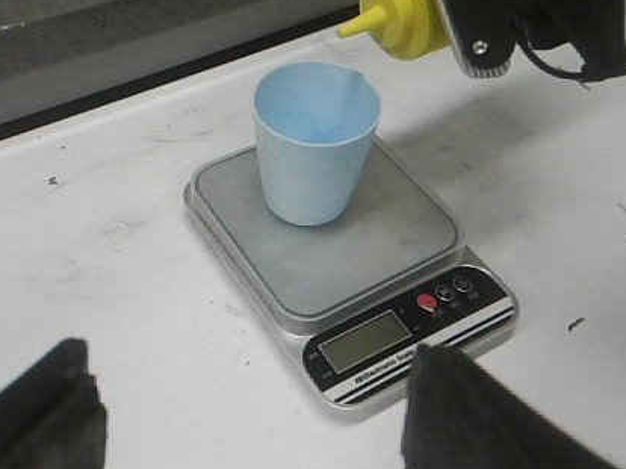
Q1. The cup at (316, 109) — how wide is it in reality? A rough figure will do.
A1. around 6cm

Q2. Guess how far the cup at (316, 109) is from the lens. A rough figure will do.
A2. around 46cm

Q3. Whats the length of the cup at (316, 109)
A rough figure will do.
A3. around 10cm

